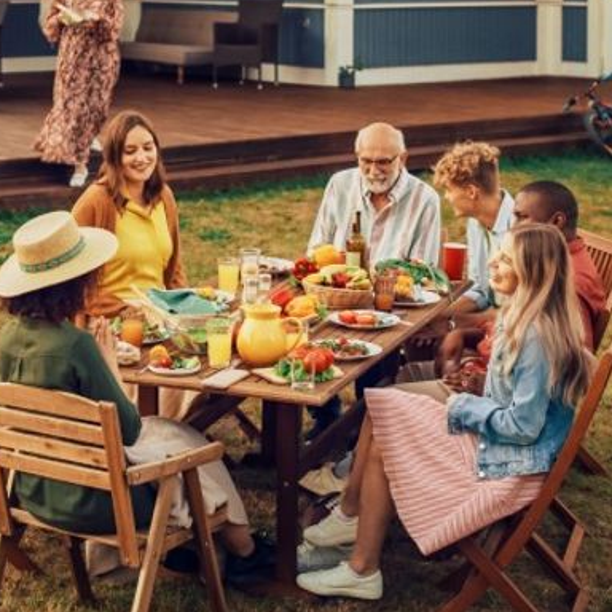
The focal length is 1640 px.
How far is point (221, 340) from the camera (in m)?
4.785
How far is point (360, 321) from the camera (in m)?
5.164
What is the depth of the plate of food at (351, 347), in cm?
488.3
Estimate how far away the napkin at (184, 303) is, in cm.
519.3
